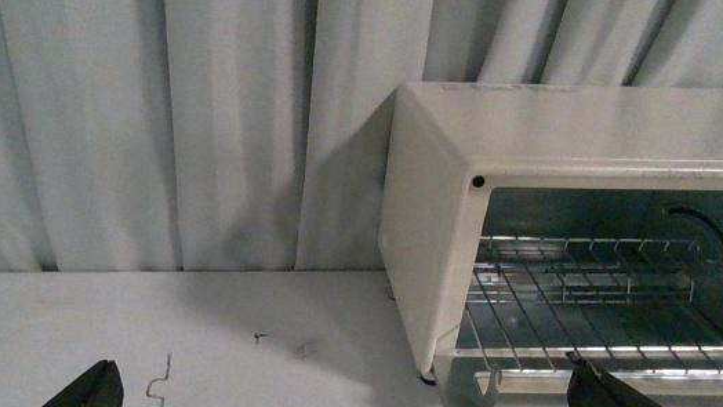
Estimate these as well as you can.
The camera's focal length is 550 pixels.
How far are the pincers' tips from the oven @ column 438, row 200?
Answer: 29.5 centimetres.
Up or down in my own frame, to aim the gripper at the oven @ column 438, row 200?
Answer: Down.
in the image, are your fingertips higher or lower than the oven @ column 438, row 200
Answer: Lower.
